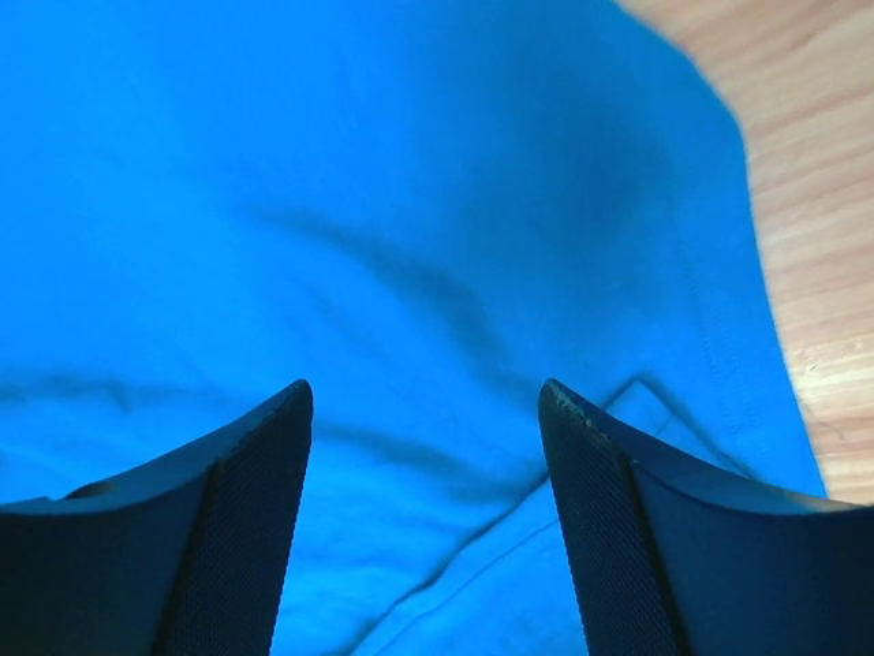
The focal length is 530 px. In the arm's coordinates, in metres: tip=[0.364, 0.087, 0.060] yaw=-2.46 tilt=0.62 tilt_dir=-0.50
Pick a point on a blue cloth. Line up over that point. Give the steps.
Blue cloth: at (419, 208)
Spot straight below the gripper: (460, 347)
Offset right in the image ≈ -0.014 m
Offset up in the image ≈ 0.048 m
Image right, in the arm's axes = (cos(yaw), sin(yaw)) = (cos(-2.46), sin(-2.46)) = (-0.777, -0.630)
Image up, in the arm's axes = (-sin(yaw), cos(yaw)) = (0.630, -0.777)
Move = offset right × image right + offset up × image up = -0.014 × (-0.777, -0.630) + 0.048 × (0.630, -0.777) = (0.041, -0.028) m
New position = tip + move = (0.364, 0.087) + (0.041, -0.028) = (0.405, 0.059) m
Distance to move = √(0.041² + (-0.028)²) = 0.050 m
Lined up before moving (within 0.02 m)? 0.050 ≥ 0.02, so no
